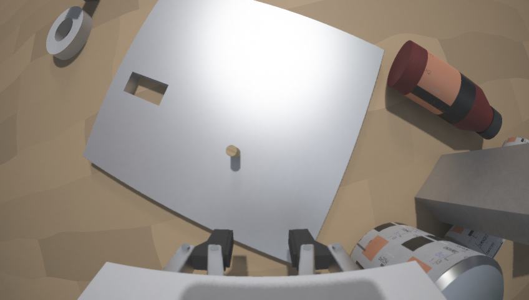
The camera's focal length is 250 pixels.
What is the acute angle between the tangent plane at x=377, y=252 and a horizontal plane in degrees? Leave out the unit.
90
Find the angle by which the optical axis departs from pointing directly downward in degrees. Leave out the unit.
6
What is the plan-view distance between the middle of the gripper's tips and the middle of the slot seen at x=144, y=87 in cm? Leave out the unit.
14.9
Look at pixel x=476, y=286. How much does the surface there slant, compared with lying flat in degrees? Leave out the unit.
0
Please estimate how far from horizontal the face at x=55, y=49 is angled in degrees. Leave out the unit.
0
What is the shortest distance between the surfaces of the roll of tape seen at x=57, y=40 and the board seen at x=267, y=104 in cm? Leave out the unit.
8.6
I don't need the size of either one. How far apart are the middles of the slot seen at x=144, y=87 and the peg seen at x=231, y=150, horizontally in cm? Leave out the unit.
9.8
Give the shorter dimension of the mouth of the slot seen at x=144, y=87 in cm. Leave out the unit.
1.9
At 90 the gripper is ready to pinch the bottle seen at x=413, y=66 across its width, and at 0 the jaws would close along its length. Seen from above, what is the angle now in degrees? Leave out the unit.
25
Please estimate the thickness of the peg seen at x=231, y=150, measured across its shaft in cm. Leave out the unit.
0.8
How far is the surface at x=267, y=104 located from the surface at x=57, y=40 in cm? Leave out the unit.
26.7
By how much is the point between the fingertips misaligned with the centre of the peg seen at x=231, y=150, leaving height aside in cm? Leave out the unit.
5.6
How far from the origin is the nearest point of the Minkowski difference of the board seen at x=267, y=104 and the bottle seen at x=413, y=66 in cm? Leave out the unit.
1.3
